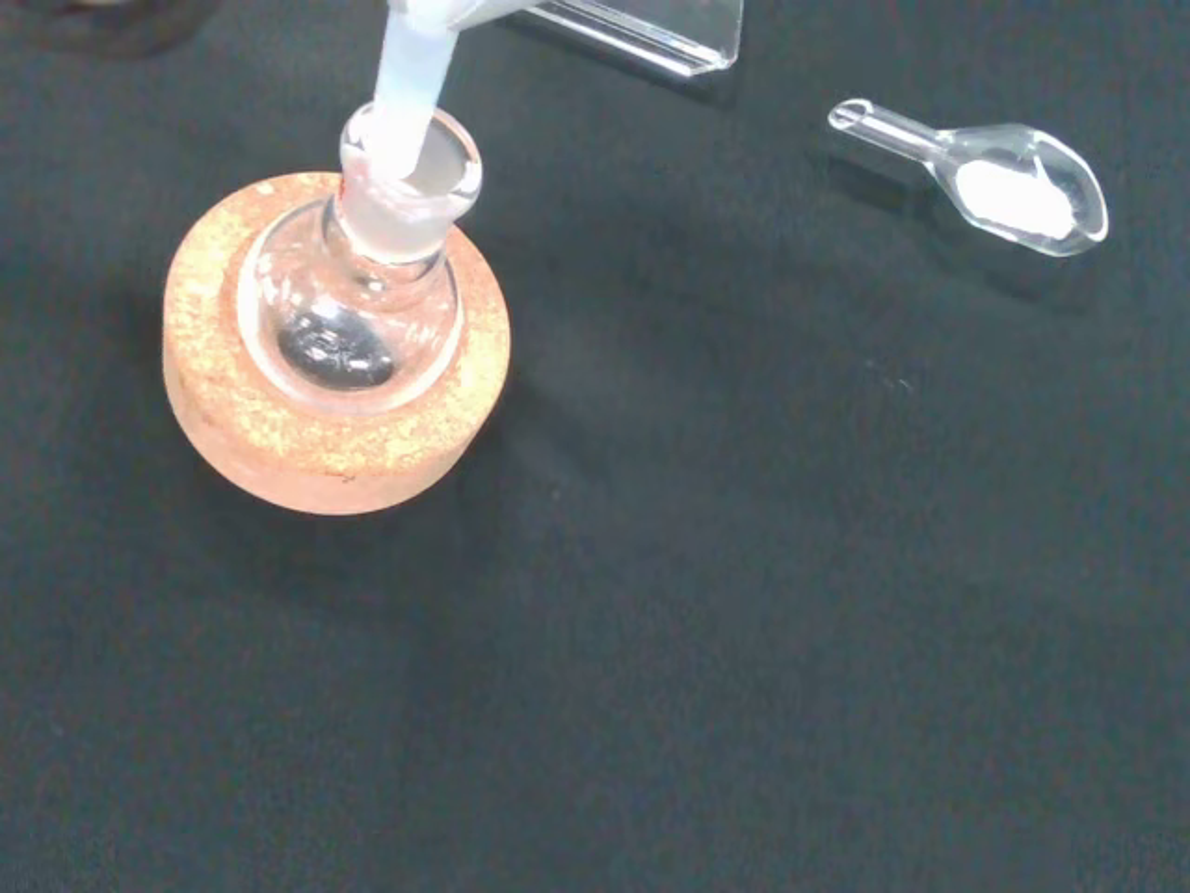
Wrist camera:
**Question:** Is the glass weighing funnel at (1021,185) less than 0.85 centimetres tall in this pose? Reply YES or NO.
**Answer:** NO

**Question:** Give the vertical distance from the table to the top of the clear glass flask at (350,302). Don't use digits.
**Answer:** nine centimetres

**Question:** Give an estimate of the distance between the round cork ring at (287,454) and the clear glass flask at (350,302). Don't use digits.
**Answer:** four centimetres

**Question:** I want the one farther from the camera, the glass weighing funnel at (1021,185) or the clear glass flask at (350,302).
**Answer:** the glass weighing funnel

